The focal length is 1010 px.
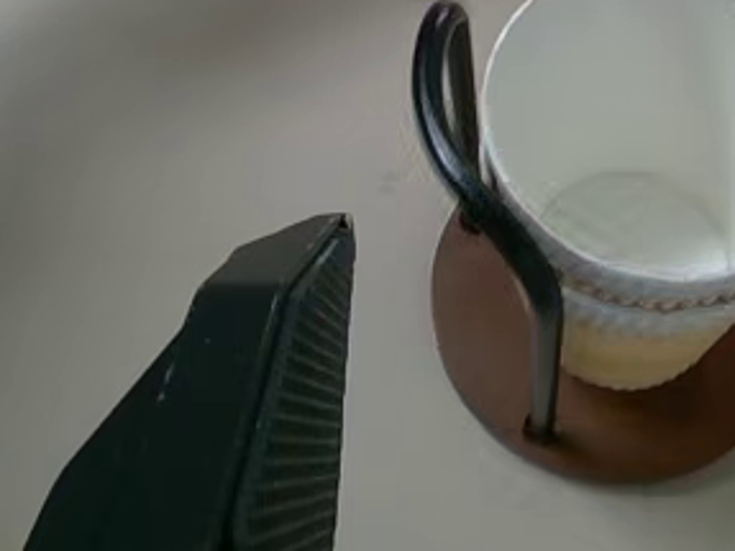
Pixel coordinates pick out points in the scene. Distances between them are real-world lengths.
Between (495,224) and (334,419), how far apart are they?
0.306ft

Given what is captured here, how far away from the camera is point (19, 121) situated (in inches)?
13.39

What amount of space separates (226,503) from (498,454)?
0.222 metres

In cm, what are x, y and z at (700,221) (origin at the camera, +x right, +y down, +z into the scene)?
(8.2, -1.3, 24.4)

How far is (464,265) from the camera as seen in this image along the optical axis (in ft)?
0.975

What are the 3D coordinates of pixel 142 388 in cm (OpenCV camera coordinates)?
(-1.5, 0.8, 7.3)

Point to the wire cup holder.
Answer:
(613, 411)

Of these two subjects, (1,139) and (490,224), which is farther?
(1,139)

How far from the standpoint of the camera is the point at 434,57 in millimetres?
184

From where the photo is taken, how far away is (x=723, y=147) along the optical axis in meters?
0.232

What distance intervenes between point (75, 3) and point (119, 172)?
72 mm

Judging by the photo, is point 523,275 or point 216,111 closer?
point 523,275

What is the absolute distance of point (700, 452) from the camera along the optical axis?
26.9cm

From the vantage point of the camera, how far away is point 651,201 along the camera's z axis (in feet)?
0.813

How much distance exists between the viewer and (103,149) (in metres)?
0.332

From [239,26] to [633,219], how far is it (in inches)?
6.34

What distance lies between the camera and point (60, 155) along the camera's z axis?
33.4cm
